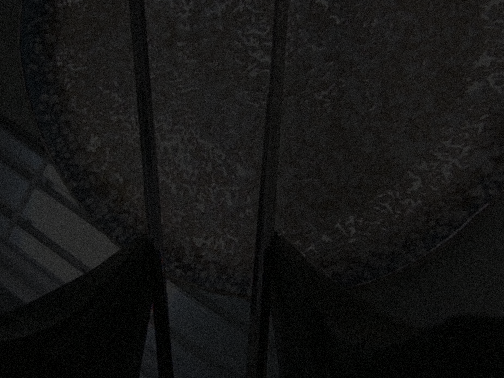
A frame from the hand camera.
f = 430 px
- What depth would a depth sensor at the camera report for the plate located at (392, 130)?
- Approximately 8.2 inches.
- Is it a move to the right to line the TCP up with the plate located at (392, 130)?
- Yes.
